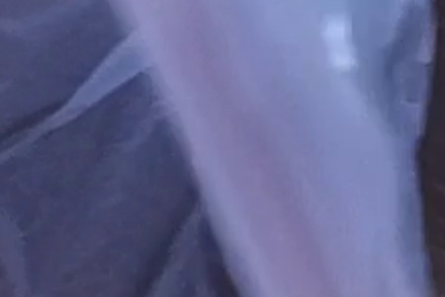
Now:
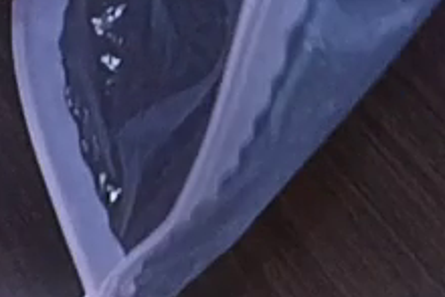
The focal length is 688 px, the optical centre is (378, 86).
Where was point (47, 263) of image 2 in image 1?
out of view
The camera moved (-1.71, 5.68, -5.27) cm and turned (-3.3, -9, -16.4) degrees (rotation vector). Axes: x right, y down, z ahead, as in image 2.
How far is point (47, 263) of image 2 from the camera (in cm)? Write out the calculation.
Match in image 1: out of view, so can't triangulate
Depth by eye ≈ 37.8 cm
